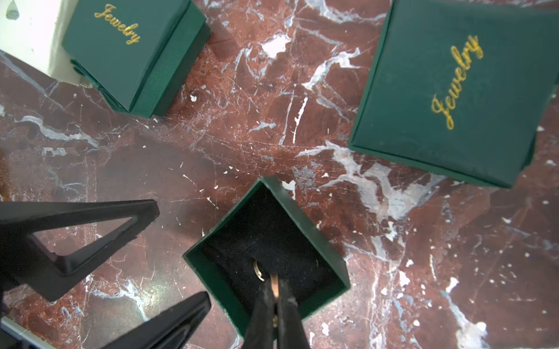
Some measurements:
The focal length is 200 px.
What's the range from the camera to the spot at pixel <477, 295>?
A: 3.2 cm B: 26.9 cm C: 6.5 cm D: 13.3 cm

D

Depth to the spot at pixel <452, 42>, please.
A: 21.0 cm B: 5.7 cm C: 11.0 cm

C

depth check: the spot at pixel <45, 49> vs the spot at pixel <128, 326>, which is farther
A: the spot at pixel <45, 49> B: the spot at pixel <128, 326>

B

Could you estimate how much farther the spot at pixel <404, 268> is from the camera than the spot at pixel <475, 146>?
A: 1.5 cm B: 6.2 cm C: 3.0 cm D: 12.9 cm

C

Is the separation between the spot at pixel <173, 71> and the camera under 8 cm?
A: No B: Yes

A

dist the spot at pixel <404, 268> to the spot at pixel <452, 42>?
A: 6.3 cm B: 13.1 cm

B

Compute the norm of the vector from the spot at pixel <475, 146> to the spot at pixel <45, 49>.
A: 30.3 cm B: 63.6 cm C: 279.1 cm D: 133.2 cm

A

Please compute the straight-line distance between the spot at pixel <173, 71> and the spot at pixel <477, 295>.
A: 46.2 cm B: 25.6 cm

B

